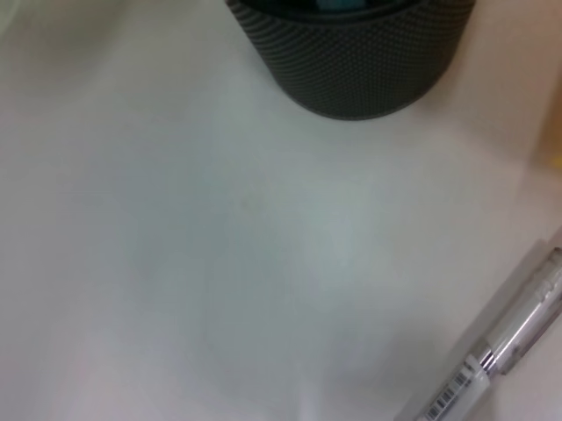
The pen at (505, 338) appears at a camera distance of 19.7 centimeters.
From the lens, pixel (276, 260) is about 21.5 centimeters away.
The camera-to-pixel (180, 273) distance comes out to 22.2 centimeters.
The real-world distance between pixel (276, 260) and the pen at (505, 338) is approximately 9.1 centimeters.
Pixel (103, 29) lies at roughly 23.4 centimeters from the camera.
